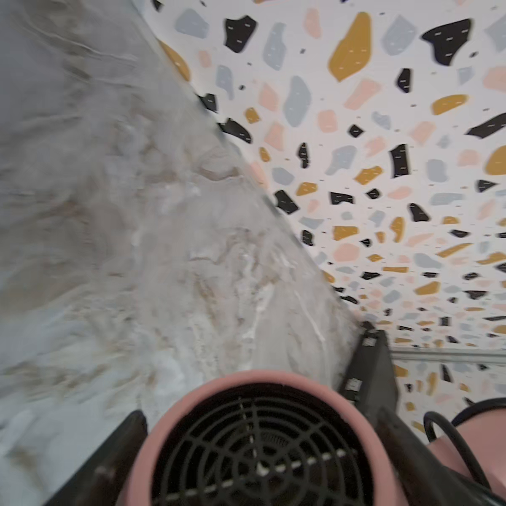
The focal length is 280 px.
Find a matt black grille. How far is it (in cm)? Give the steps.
Location: (264, 447)
Endpoints: (164, 444), (359, 444)
Size in the image = 359 − 164 = 195 px
True size ≈ 4.8 cm
Distance from the camera = focal length × true size ÷ size in the image = 280 × 4.8 ÷ 195 = 6.9 cm
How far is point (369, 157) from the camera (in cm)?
39.0
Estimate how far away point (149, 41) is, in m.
0.312
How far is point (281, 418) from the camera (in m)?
0.081
